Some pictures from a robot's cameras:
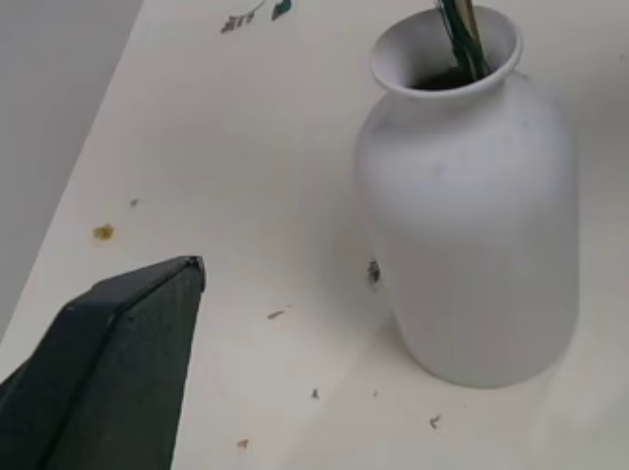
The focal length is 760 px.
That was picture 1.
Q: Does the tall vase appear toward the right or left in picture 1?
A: right
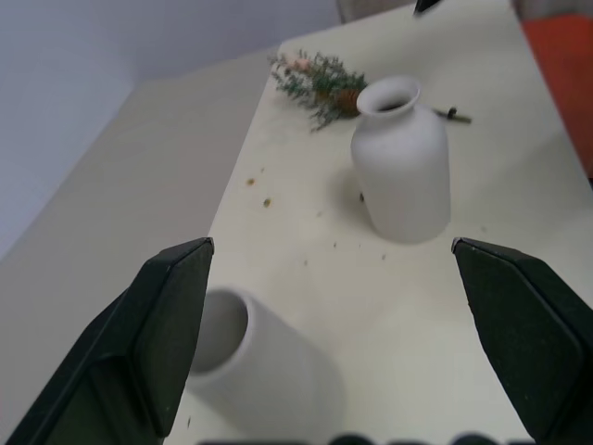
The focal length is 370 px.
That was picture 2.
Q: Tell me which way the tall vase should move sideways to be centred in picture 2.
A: left
